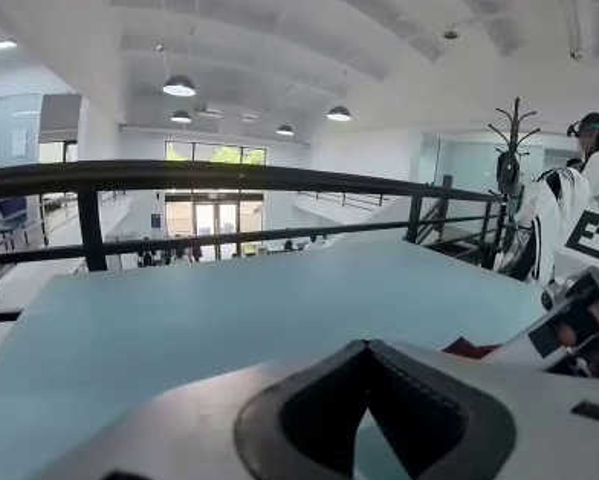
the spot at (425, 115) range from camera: 375 cm
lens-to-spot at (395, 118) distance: 437 cm
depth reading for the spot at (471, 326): 35 cm
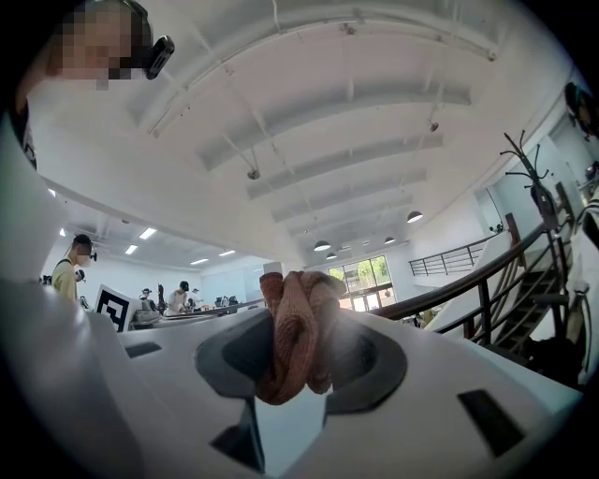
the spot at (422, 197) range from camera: 409 cm
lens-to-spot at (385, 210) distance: 493 cm
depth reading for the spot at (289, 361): 7 cm
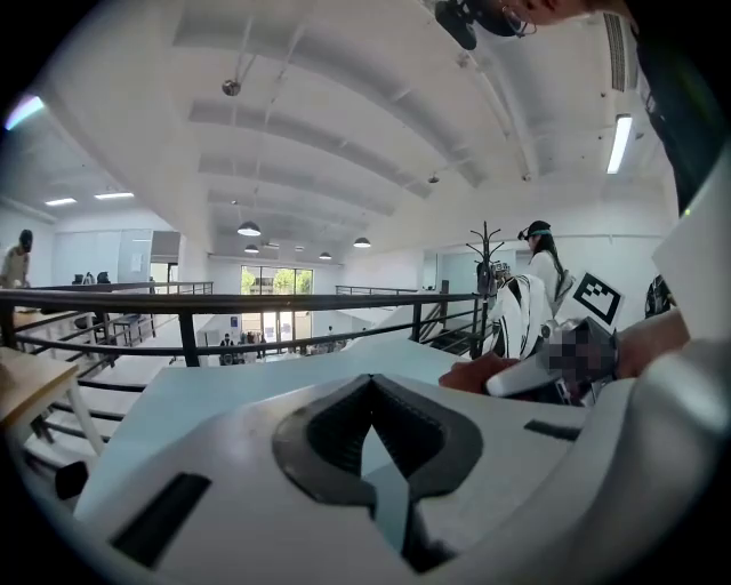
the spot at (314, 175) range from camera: 368 cm
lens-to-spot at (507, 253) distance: 388 cm
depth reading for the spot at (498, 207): 311 cm
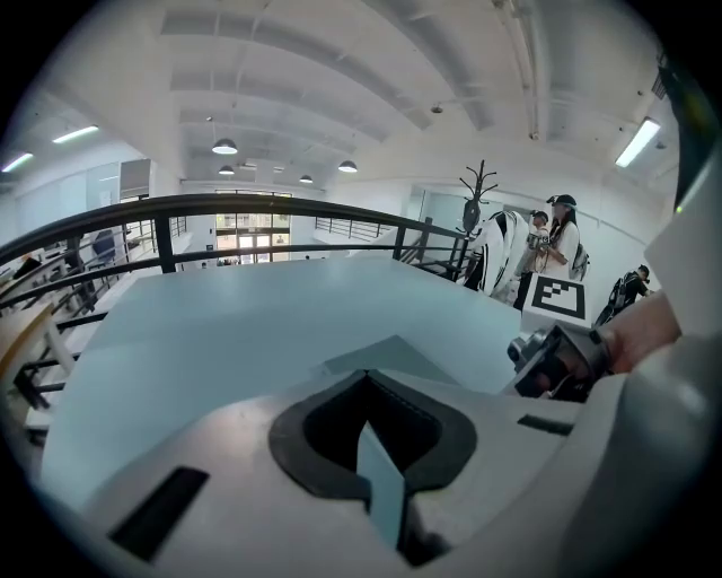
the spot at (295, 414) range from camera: 5 cm
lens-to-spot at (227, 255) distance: 60 cm
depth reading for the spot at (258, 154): 424 cm
